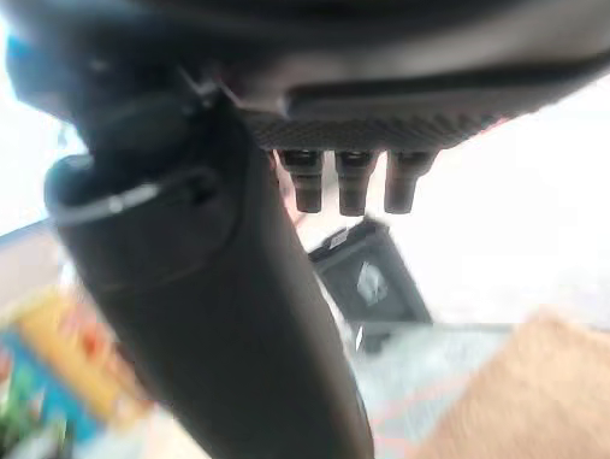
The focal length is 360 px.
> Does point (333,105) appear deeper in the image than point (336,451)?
no
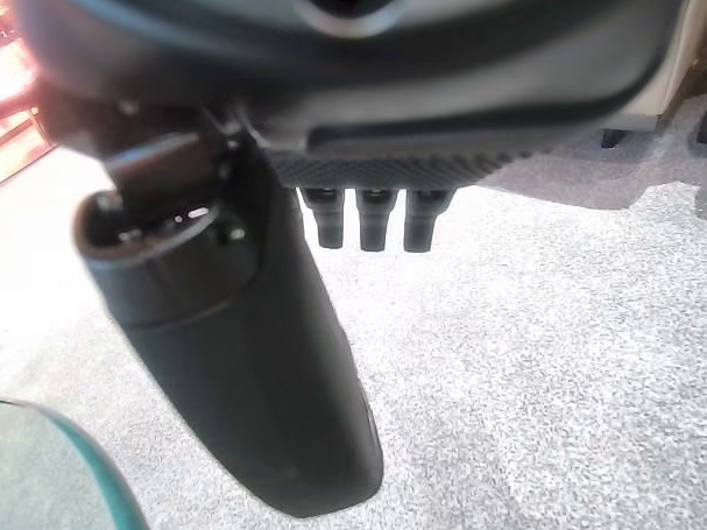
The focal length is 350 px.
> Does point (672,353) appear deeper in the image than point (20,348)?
no
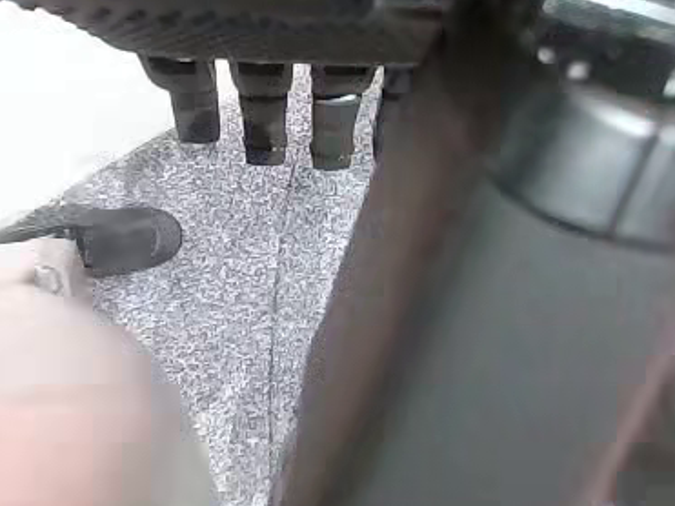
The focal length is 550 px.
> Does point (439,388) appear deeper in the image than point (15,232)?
no
